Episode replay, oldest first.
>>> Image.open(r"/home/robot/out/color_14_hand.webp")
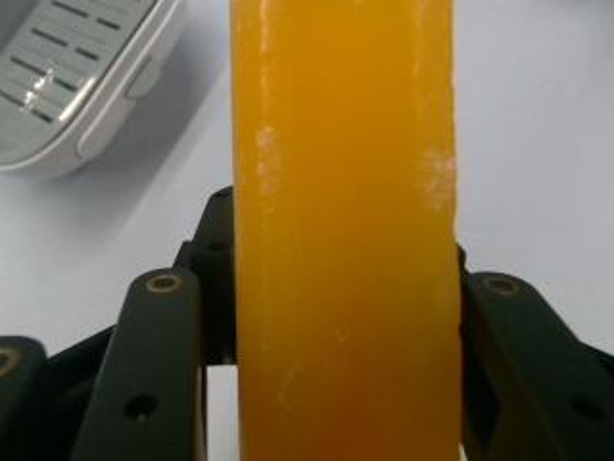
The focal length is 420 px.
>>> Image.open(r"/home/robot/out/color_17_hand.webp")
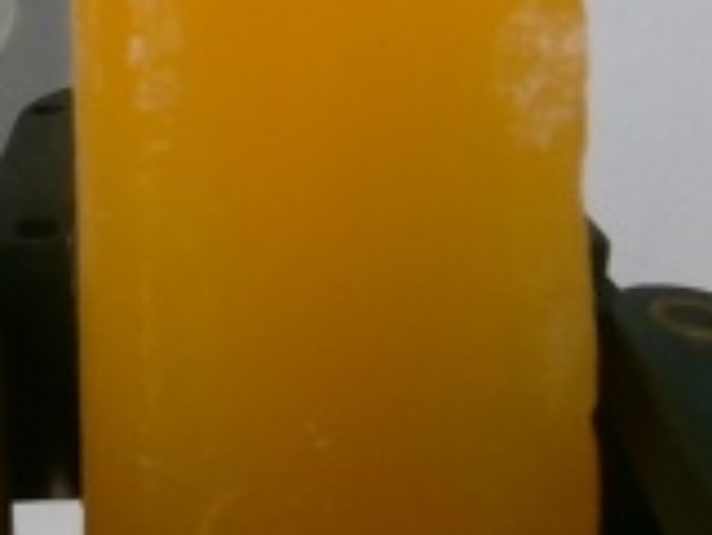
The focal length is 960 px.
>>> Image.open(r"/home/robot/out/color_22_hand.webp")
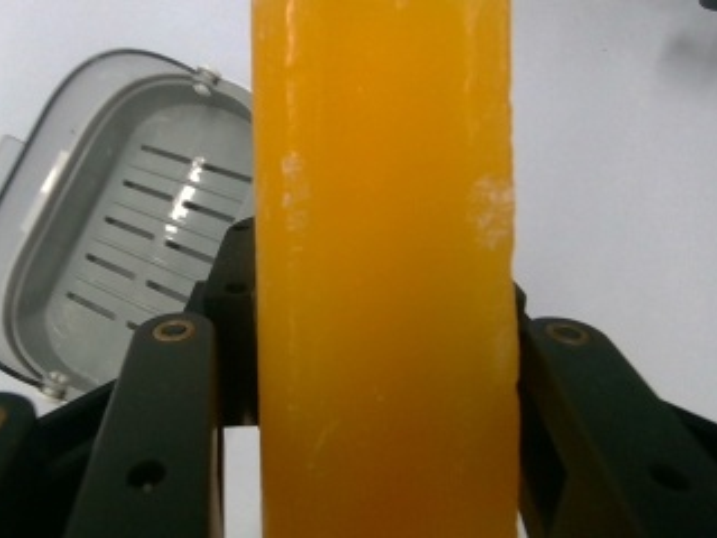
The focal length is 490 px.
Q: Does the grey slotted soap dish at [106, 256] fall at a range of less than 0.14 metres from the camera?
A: nope
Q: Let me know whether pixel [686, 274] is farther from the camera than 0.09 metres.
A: yep
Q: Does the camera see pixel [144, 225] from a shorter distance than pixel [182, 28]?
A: yep
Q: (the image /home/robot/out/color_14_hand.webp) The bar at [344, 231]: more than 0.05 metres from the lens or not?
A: yep
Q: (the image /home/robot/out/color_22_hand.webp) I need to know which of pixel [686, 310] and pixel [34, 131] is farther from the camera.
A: It would be pixel [686, 310].
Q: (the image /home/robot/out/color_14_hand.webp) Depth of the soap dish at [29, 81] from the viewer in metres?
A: It's roughly 0.177 metres from the lens.
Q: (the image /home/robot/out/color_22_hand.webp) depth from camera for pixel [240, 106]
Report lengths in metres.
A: Around 0.181 metres.
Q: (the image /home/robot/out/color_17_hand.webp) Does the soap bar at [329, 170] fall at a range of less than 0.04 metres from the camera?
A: nope
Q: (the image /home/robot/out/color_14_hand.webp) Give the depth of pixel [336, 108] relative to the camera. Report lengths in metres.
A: Somewhere near 0.069 metres.
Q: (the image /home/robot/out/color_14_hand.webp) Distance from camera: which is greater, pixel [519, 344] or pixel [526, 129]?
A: It's pixel [526, 129].
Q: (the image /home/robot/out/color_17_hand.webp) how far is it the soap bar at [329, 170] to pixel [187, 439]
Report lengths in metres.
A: Best guess: 0.022 metres.
